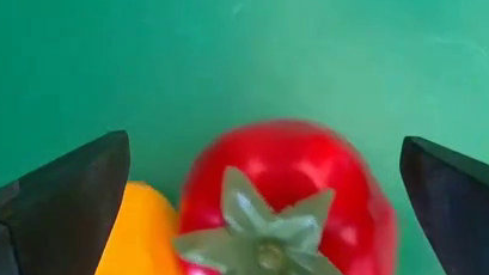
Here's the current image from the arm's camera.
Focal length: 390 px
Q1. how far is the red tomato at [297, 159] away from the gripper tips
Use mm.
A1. 9

